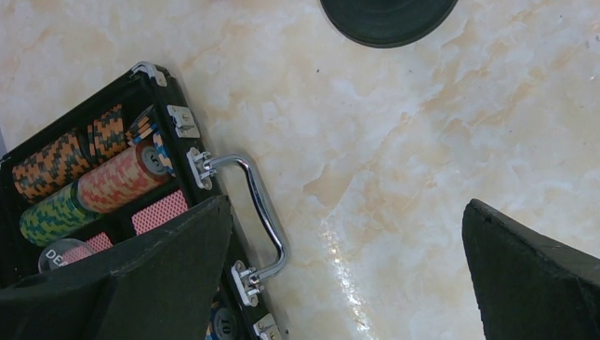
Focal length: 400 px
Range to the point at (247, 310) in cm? About 30.5 cm.
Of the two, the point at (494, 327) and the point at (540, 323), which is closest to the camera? I'd say the point at (540, 323).
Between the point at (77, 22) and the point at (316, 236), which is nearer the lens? Should be the point at (316, 236).
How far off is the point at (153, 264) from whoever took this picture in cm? The point at (153, 264) sits about 9.6 cm away.
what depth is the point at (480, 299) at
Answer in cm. About 12.5 cm from the camera.
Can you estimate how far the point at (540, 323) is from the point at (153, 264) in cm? 8.8 cm or so.
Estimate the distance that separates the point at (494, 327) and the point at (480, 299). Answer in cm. Somewhere around 1.3 cm.
